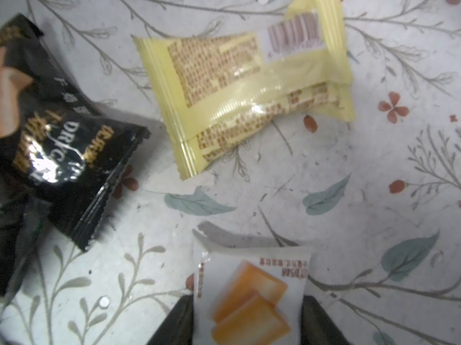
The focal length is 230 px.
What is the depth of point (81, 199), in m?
0.088
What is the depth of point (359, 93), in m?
0.112
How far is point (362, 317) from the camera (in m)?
0.103
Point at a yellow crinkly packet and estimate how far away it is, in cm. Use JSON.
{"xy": [224, 81], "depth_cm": 8.1}
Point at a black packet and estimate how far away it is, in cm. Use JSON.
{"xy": [11, 102], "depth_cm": 8.3}
